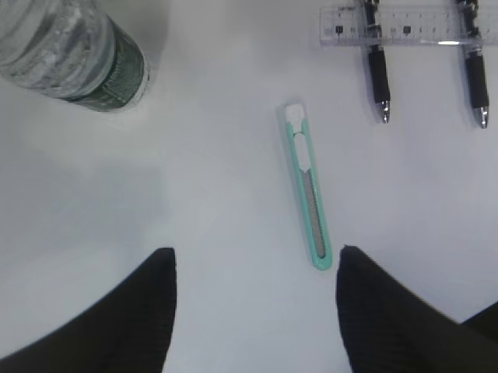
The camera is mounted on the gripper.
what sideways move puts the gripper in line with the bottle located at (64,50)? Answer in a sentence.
Compared with the fingertips, the bottle located at (64,50) sits off to the side by 8.9 centimeters to the left.
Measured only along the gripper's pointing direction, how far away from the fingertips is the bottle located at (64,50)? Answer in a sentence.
The along-axis distance from the fingertips to the bottle located at (64,50) works out to 8.7 centimeters.
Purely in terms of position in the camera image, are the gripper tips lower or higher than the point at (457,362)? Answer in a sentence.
The gripper tips are higher in the camera image.
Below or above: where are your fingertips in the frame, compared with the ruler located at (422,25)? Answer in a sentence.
The fingertips appear below the ruler located at (422,25) in the frame.
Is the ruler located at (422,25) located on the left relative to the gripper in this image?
Nope
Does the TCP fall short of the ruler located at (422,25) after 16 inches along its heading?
Nope
